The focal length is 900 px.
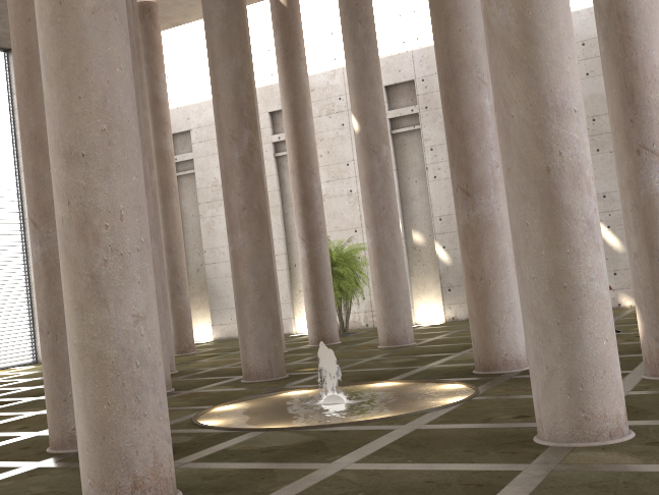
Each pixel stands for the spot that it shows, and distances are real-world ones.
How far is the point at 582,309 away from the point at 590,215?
0.85m

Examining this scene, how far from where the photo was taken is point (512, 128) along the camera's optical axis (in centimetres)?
845

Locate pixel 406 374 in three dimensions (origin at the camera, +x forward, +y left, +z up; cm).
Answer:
(1503, -125, -208)

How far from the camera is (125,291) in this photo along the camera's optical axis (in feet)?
24.4

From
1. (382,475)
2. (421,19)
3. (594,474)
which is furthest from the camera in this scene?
(421,19)

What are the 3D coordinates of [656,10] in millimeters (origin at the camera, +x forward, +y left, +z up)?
(11741, -4134, 3005)

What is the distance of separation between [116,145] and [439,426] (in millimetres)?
4725

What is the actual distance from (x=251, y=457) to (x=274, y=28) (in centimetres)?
1665

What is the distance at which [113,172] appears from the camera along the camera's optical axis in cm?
747

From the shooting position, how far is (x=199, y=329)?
103 feet

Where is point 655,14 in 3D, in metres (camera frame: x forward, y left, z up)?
(11.72, -4.11, 2.95)

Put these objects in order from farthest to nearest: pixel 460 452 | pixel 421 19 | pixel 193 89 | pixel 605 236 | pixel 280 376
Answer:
pixel 193 89 > pixel 421 19 > pixel 605 236 > pixel 280 376 > pixel 460 452

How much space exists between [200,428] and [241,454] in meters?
2.21

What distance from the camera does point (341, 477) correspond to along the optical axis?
25.9ft

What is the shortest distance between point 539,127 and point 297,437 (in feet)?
14.1

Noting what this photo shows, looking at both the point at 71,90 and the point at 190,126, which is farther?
the point at 190,126

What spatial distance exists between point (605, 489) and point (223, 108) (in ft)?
37.4

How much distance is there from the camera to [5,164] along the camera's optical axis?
2887 centimetres

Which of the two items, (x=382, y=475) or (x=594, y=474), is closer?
(x=594, y=474)

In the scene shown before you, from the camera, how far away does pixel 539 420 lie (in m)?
8.52

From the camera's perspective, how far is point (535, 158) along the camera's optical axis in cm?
832

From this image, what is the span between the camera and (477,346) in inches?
557

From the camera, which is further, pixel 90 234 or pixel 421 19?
pixel 421 19
